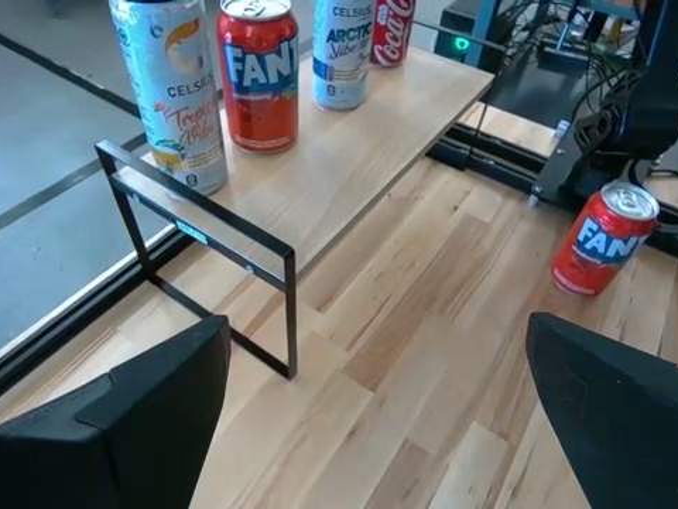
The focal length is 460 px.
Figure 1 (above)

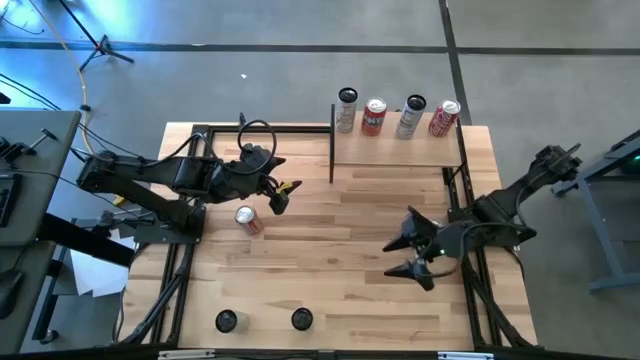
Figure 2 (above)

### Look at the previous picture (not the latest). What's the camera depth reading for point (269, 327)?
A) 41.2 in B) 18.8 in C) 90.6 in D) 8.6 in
B

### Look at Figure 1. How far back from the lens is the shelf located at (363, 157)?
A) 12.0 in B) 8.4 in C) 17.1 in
C

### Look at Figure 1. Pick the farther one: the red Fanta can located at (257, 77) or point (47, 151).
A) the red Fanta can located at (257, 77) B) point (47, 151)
B

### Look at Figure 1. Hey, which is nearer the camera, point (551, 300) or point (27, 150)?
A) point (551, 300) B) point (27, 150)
A

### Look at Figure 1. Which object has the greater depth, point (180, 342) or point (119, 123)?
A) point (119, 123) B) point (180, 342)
A

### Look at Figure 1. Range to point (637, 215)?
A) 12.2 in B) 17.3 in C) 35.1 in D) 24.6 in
B

